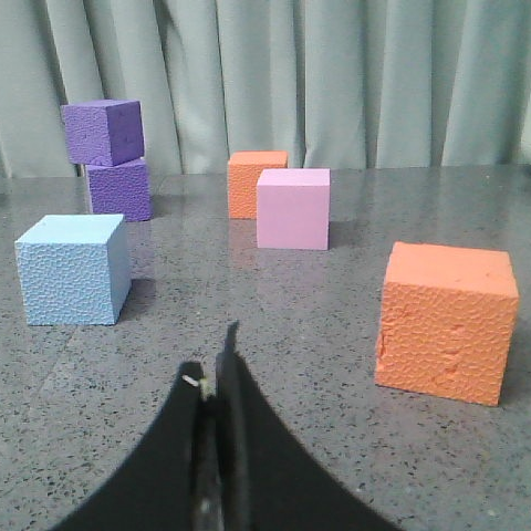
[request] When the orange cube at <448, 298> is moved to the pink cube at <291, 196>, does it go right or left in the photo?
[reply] Left
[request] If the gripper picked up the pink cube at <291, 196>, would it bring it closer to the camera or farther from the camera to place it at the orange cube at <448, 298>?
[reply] Closer
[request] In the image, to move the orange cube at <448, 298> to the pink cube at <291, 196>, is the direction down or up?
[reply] Up
